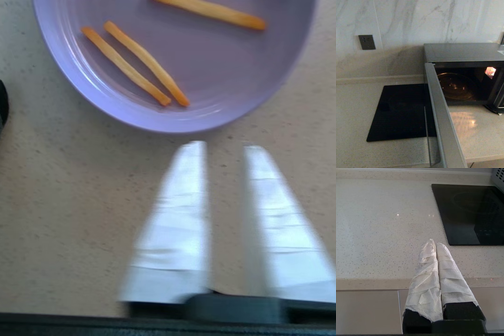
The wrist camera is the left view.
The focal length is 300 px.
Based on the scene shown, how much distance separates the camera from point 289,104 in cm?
24.6

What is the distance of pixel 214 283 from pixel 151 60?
0.21 m

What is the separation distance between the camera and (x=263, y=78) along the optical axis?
228 mm

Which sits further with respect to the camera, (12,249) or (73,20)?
(12,249)

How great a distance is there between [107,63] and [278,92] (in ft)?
0.46

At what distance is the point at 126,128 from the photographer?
25.9cm

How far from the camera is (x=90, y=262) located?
0.29 metres

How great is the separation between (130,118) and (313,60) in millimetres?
155

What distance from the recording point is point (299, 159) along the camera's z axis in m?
0.26

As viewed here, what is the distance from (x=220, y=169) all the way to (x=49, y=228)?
0.17m

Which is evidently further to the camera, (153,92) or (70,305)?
(70,305)

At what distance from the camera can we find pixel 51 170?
0.27 m

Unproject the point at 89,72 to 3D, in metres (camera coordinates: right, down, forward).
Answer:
(-0.060, -0.075, 0.239)

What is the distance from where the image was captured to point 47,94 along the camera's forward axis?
257 mm

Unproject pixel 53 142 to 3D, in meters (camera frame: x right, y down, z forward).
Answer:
(-0.098, -0.022, 0.266)

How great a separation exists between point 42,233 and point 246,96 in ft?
0.71

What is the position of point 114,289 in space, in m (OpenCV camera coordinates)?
(-0.051, 0.117, 0.294)

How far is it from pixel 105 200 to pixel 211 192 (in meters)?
0.10

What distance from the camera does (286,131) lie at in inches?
9.86

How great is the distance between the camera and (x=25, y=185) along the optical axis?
277mm
